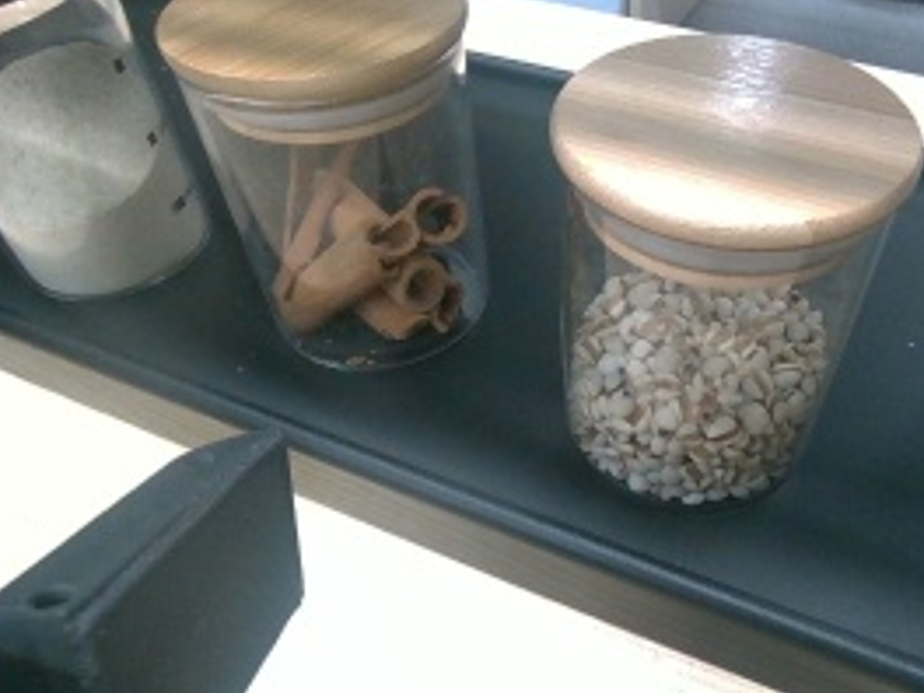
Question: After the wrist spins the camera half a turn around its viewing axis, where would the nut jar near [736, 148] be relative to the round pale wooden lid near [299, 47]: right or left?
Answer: left

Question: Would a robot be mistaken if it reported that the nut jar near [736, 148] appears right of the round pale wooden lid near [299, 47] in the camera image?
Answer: no

